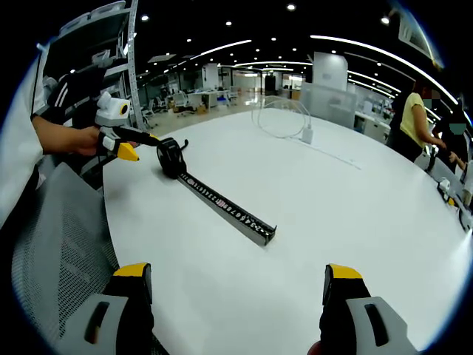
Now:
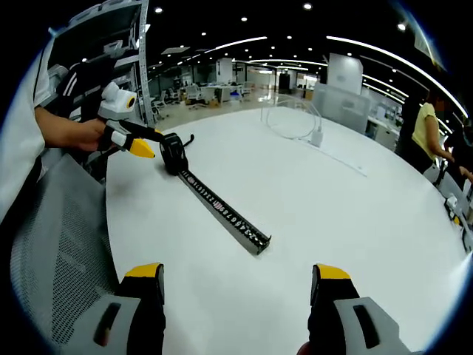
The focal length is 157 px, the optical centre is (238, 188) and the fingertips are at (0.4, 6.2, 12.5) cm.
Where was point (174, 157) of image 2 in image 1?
[173, 160]
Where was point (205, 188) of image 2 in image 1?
[206, 188]
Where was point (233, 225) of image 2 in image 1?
[238, 219]
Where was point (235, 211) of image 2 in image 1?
[239, 206]
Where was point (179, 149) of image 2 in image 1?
[177, 153]
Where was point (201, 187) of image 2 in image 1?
[202, 187]
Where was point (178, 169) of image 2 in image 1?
[177, 173]
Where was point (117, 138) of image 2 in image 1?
[107, 143]
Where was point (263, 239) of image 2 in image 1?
[268, 230]
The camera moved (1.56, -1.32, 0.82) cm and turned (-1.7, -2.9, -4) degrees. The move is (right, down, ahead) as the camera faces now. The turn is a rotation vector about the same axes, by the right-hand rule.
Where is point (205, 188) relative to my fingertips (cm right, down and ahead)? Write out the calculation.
Same point in image 1: (206, 188)
Lens distortion: small
Corrected for the turn = (206, 188) rotated by (1.7, 2.9, 4) degrees = (214, 181)
Shift in x = 214 - 205 = 9 px, too small to triangulate
Depth by eye ≈ 28.6 cm
Right of the camera ≈ -6.3 cm
Down from the camera ≈ -0.1 cm
From the fingertips = (right, down, depth) - fingertips = (-6.3, -0.1, 28.6) - (0.4, 6.2, 12.5) = (-6.7, -6.3, 16.1) cm
Would the fingertips close on that exact spot? no
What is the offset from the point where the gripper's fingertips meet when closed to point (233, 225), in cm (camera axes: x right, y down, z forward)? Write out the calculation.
Same point in image 1: (238, 219)
Lens distortion: small
Corrected for the turn = (238, 219) rotated by (1.7, 2.9, 4) degrees = (244, 214)
Shift in x = 244 - 233 = 11 px
Pixels from centre = 244 - 238 = 6 px
Depth = (focal length · move right - pixels from centre · move ahead) / shift = (157 · 1.56 - 6 · 0.82) / 11 = (244.92 - 4.92) / 11 = 240 / 11 = 21.8 cm
Right of the camera = (x - centre x) · depth / focal length = (233 - 238) · 21.8 / 157 = -0.7 cm
Down from the camera = (y - centre y) · depth / focal length = (225 - 188) · 21.8 / 157 = 5.1 cm
From the fingertips = (right, down, depth) - fingertips = (-0.7, 5.1, 21.8) - (0.4, 6.2, 12.5) = (-1.1, -1.1, 9.3) cm
Would the fingertips close on that exact spot? no
